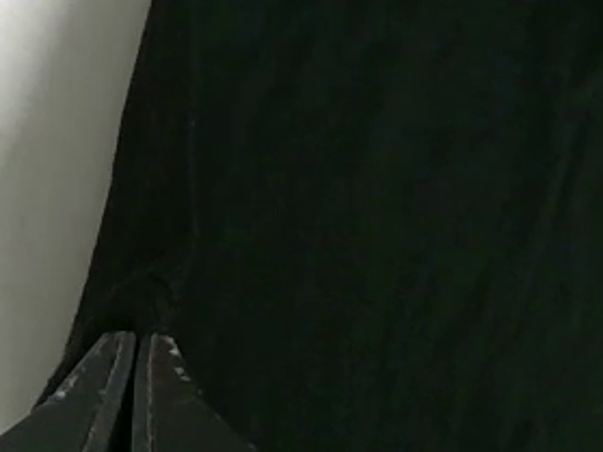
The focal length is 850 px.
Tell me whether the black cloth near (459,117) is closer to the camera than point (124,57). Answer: nope
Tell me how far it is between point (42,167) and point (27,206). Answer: 0.5 in
